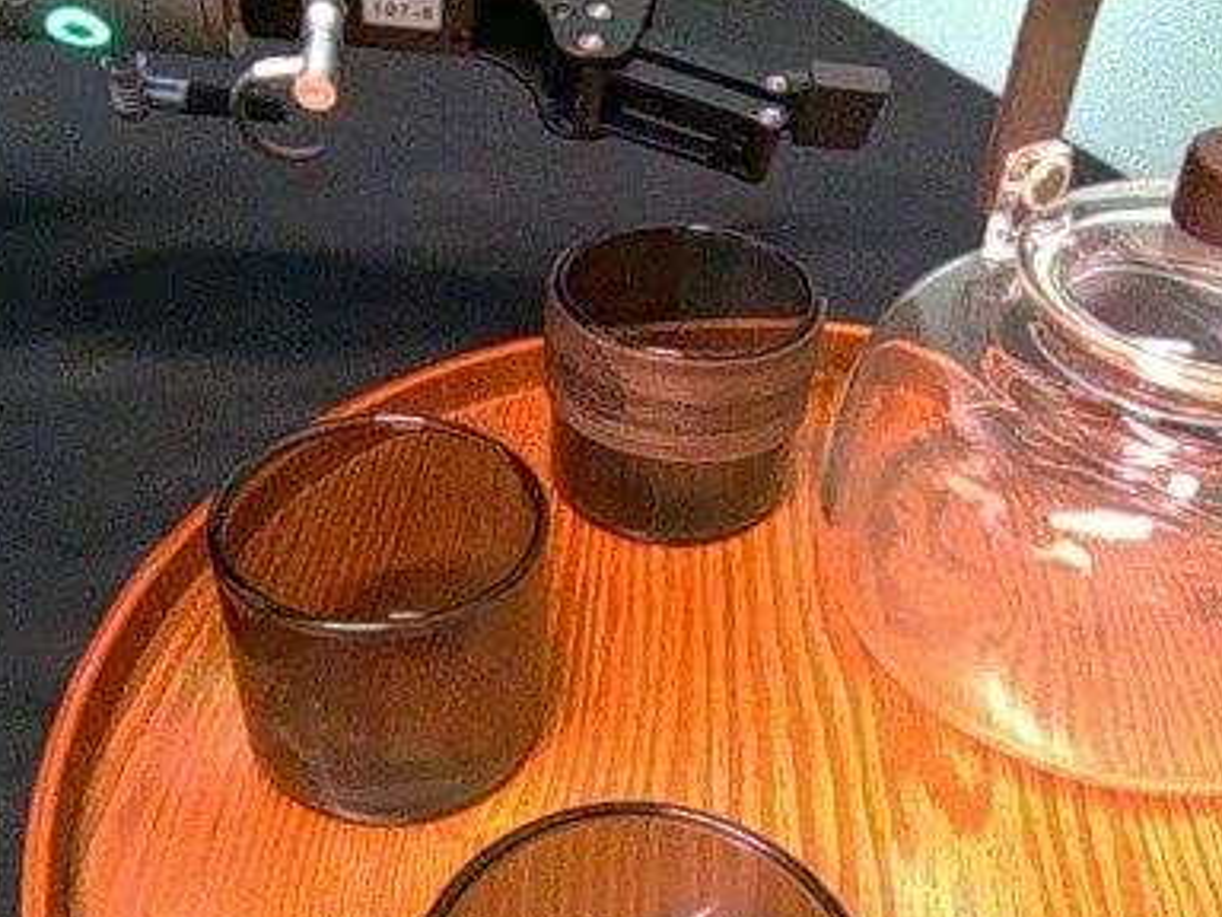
Prompt: Quick check: width of the smooth cup at x=377, y=542?
Response: 5.9 cm.

Prompt: Give an estimate of the overall length of the smooth cup at x=377, y=542.
Response: 8.4 cm.

Prompt: From where this photo was taken, how far away is the smooth cup at x=377, y=542?
Response: 28.8 cm.

